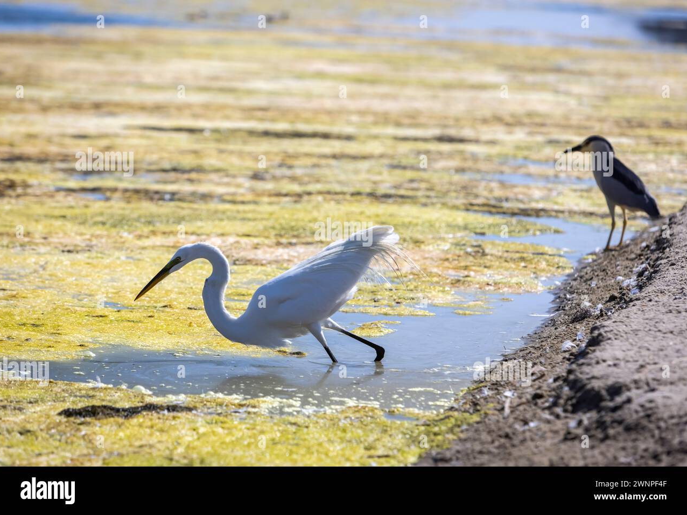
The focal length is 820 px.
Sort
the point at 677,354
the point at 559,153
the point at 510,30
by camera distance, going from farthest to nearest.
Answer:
the point at 510,30
the point at 559,153
the point at 677,354

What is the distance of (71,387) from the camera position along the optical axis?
6.92 m

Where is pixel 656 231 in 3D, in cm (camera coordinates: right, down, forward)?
(480, -40, 1263)

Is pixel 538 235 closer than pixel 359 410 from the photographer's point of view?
No

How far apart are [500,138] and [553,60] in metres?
25.0

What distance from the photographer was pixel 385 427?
630cm

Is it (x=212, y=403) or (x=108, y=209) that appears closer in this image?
(x=212, y=403)

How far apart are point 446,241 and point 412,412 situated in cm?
647

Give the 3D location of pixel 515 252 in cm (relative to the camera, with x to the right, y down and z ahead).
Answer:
(258, -8, 1236)

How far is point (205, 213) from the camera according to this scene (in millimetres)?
14336

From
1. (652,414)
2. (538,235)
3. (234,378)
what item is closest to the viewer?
(652,414)

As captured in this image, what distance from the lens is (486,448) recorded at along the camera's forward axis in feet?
18.3

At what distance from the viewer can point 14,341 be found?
26.7 feet

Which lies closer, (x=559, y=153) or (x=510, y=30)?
(x=559, y=153)

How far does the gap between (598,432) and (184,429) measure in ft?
9.61

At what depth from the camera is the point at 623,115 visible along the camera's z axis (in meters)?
27.2

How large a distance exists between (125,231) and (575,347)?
8119 mm

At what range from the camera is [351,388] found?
288 inches

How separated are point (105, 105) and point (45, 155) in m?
7.71

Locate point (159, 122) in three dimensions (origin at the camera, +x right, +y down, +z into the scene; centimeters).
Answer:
(-543, -398, 2420)

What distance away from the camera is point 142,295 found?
9625 mm

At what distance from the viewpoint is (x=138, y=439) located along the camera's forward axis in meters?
5.85
